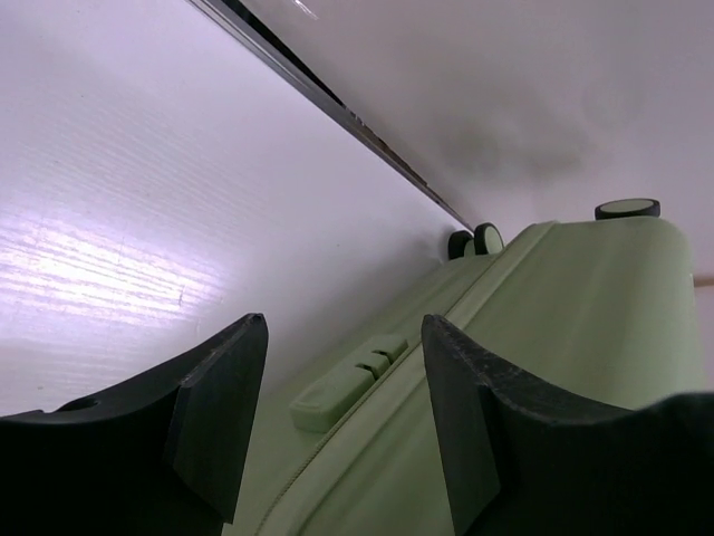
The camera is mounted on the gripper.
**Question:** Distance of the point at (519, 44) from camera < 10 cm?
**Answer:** nope

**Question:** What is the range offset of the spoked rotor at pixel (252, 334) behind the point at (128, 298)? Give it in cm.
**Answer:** I can't spot any spoked rotor.

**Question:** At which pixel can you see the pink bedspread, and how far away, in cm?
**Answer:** I can't answer that: there isn't a pink bedspread in the photo.

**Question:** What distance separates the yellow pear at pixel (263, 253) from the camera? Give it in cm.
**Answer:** I don't see a yellow pear.

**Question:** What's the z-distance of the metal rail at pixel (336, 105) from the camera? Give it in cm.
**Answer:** 38.4 cm

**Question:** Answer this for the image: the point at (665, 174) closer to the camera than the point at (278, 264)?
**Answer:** nope

